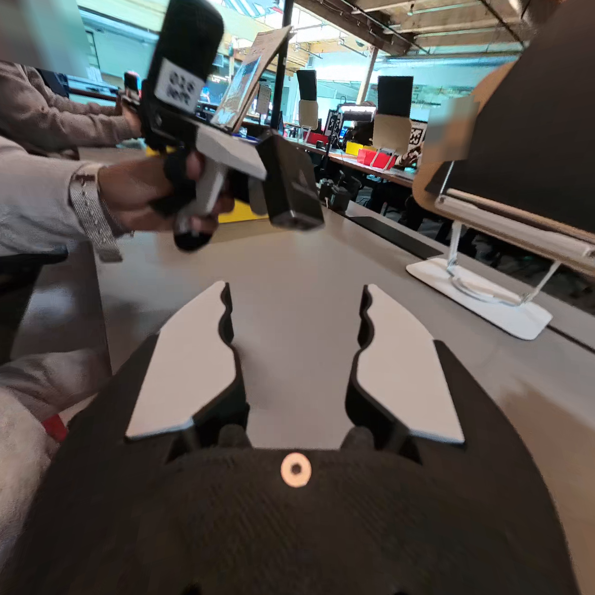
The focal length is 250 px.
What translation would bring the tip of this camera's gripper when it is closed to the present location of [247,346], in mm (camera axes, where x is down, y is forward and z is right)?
(59, 118, -52)

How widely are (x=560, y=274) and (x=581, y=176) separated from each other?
3.711 metres

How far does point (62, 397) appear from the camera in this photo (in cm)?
26.6

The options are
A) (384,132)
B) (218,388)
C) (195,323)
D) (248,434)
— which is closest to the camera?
(218,388)

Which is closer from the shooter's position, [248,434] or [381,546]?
[381,546]

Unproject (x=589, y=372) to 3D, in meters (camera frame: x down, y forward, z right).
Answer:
(0.102, 0.337, 0.395)

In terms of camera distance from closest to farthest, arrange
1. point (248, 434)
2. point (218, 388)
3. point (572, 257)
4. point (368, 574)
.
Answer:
point (368, 574) → point (218, 388) → point (248, 434) → point (572, 257)

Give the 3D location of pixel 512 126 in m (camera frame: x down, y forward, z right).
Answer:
(-0.247, 0.361, 0.312)

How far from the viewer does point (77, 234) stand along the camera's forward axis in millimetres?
230

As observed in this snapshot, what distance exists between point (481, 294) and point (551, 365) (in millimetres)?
149

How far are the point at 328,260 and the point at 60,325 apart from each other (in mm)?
989

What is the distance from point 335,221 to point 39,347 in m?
0.986

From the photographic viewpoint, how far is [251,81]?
3.371 ft

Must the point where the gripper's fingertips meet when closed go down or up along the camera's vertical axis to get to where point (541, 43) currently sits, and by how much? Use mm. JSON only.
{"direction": "up", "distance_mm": 361}

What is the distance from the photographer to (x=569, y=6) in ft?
1.156

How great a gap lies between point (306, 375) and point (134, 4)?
7.088 meters

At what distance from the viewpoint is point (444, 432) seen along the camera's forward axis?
0.062 m

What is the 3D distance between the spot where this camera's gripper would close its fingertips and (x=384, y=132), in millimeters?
2269

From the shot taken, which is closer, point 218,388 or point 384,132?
point 218,388

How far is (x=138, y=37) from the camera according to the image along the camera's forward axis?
444.8 cm

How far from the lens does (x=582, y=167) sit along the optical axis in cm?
30.9

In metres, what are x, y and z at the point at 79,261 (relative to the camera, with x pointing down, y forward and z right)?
(-0.161, 1.121, -0.981)

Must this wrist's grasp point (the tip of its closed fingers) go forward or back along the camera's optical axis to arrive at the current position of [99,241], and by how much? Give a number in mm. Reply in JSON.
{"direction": "forward", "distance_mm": 88}

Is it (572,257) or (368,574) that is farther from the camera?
(572,257)

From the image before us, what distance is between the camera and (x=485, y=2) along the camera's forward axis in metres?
4.153

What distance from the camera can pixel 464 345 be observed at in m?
0.335

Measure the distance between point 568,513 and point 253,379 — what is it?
0.265 metres
